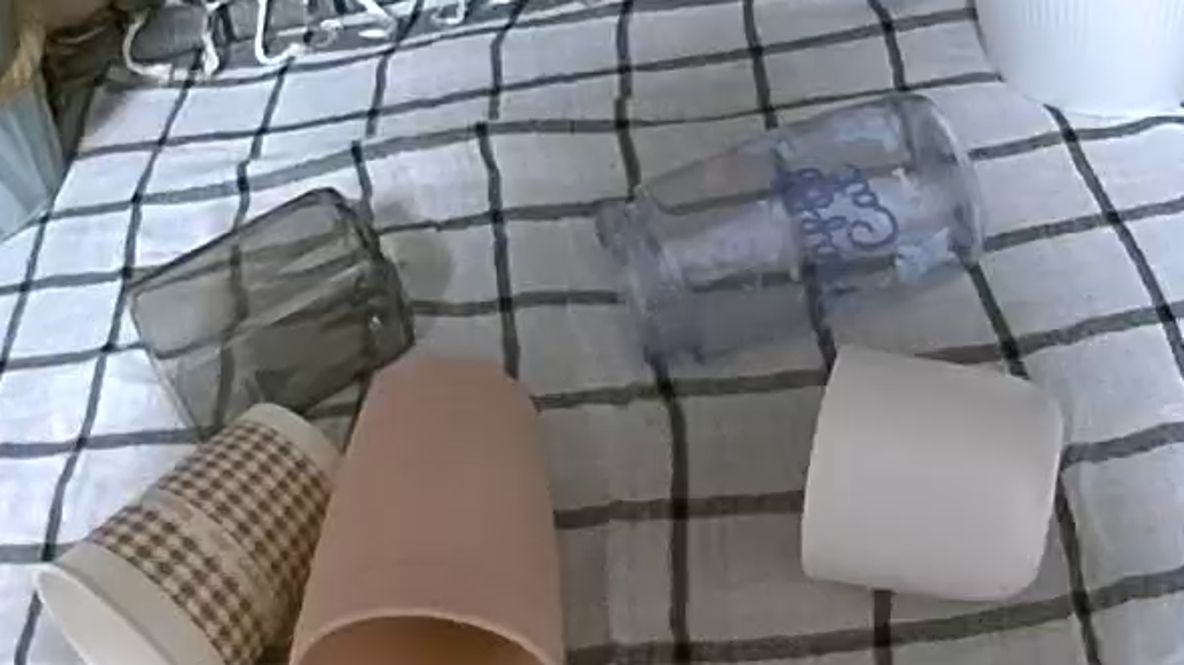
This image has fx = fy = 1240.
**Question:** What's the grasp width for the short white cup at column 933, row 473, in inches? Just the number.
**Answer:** 2.6

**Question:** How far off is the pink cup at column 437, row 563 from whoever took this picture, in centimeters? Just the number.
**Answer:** 30.6

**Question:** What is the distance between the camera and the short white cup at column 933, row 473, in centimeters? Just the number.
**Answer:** 32.2

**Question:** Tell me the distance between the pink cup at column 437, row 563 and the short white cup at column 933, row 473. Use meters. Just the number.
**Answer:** 0.131

